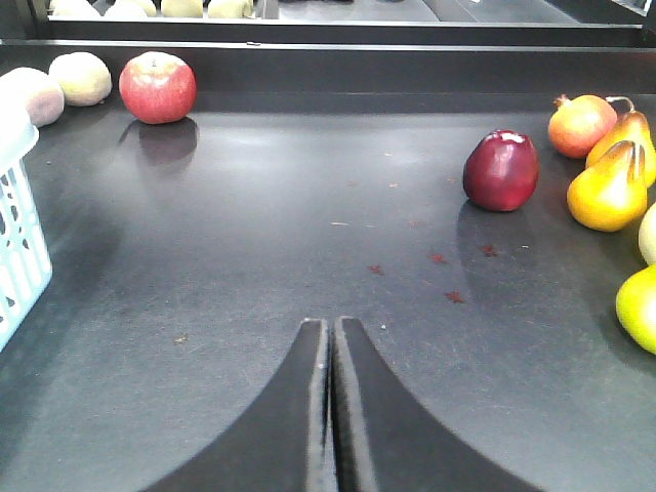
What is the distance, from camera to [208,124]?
0.728 metres

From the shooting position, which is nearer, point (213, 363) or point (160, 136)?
point (213, 363)

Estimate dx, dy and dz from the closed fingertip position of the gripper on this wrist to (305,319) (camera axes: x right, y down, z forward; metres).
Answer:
(-0.018, 0.046, 0.308)

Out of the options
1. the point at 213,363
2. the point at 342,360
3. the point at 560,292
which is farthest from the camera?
the point at 560,292

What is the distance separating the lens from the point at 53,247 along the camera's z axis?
495 millimetres

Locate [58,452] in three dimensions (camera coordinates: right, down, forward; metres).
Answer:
(-0.171, 0.143, 0.327)

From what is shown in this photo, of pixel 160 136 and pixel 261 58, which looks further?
pixel 261 58

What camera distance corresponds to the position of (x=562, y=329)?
0.431m

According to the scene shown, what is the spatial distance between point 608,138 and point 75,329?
1.907 ft

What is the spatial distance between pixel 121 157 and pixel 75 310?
0.274 meters

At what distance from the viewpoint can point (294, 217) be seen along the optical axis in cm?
55.1

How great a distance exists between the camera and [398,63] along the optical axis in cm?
81.5

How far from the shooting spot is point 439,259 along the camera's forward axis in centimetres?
50.0

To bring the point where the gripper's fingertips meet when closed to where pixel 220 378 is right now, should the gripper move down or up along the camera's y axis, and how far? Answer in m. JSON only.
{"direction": "down", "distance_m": 0.081}

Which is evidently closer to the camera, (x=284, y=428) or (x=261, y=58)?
(x=284, y=428)

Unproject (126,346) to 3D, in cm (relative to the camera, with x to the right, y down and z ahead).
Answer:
(-15.6, 9.2, 39.8)

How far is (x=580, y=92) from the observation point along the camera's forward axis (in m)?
0.855

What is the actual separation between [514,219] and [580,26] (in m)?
0.554

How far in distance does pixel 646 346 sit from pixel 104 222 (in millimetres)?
512

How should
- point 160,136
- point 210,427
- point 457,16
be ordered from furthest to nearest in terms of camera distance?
1. point 457,16
2. point 160,136
3. point 210,427

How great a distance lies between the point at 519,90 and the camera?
2.787 ft

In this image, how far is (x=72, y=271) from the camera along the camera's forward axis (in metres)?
0.468

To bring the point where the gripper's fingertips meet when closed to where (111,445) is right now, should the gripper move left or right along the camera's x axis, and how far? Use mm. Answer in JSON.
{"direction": "left", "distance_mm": 140}

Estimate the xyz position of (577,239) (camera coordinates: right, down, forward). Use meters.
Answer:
(0.263, 0.010, 0.534)

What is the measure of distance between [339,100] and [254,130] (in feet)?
0.555

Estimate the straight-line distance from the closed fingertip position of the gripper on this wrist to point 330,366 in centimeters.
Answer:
1.8

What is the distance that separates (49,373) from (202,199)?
0.827 feet
